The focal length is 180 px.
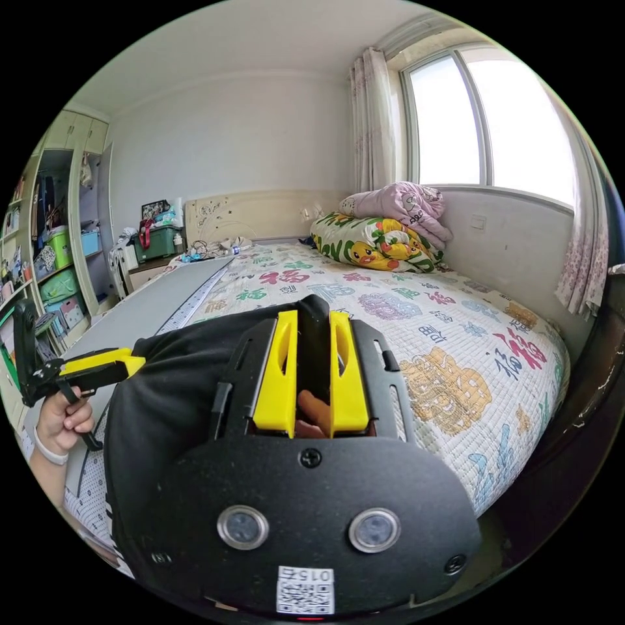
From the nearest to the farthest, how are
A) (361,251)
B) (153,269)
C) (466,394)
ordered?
(466,394) → (361,251) → (153,269)

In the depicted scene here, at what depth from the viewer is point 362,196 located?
3.872 feet

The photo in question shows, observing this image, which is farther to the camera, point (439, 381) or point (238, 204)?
point (238, 204)

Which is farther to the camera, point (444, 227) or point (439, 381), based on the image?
point (444, 227)

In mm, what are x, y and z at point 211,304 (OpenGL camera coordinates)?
(-376, 47, -618)

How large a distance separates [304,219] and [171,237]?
1.673 meters

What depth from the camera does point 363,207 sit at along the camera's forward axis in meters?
1.154

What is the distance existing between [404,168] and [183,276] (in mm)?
2129

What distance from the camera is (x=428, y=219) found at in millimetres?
913

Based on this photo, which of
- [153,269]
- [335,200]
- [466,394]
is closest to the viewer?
[466,394]

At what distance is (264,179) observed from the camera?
73.03 inches

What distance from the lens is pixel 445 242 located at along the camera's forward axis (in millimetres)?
1063

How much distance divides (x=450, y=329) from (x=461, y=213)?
1.013 m

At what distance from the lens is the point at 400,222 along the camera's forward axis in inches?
37.13

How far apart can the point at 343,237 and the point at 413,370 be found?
3.208 ft

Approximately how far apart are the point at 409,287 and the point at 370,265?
30.1 centimetres

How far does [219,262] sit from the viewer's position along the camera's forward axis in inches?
53.15

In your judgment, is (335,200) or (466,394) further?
(335,200)

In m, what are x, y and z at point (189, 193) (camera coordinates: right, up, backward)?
(-1.557, 1.536, -1.675)

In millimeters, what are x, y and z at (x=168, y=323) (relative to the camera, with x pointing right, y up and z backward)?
(-471, -20, -490)

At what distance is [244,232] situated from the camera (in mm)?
2046

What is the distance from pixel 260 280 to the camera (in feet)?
2.689

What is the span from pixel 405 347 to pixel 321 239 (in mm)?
1261
